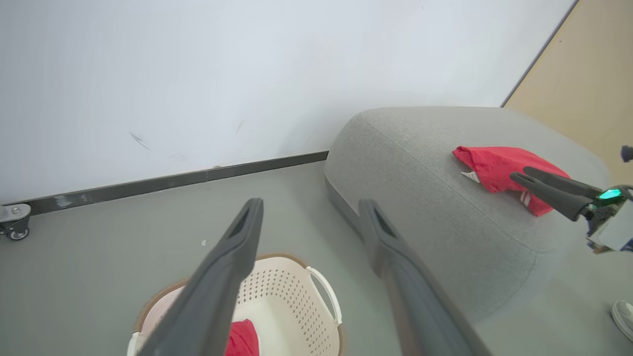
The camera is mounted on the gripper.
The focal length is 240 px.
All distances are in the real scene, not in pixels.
Going straight from pixel (294, 342) to pixel (562, 12) covers 190.6 cm.
Between pixel (476, 143) and pixel (278, 187), the one more in the foreground is pixel (476, 143).
From the lens, pixel (130, 185) is about 65.4 cm away.
The distance between the lens and pixel (294, 342) is 47.7 cm.
Depth comparison of pixel (562, 12) and pixel (401, 322): the farther is pixel (562, 12).
From the lens, pixel (576, 85) is about 118.5 cm away.
